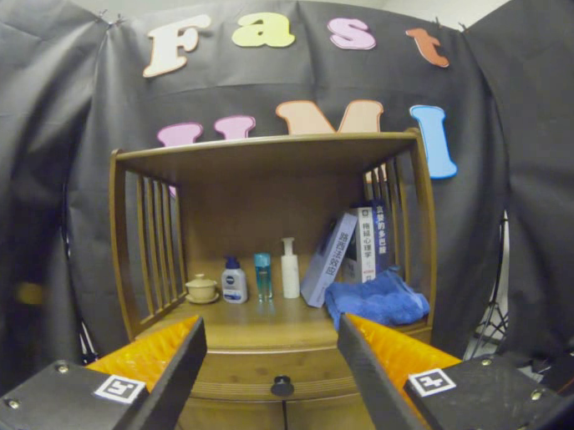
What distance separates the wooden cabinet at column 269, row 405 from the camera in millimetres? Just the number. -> 374
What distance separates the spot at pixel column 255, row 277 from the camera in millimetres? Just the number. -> 744
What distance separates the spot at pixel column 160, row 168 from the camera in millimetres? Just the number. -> 504
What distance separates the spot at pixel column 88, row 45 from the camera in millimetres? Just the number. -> 634
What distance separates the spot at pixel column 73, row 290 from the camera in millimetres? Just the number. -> 613
